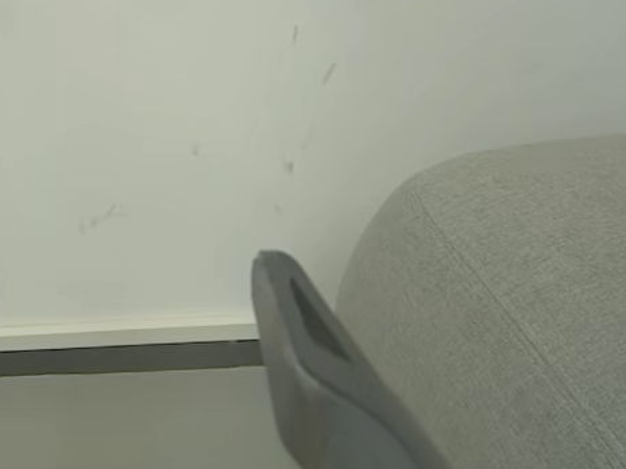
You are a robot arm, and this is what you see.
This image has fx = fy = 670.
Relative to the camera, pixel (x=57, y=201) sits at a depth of 60.6 cm.
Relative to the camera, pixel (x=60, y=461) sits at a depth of 60.8 cm.
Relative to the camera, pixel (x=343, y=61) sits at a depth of 60.2 cm.
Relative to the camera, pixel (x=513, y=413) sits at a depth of 34.0 cm.
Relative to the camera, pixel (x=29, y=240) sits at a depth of 62.0 cm.
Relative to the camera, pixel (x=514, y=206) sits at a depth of 43.1 cm.
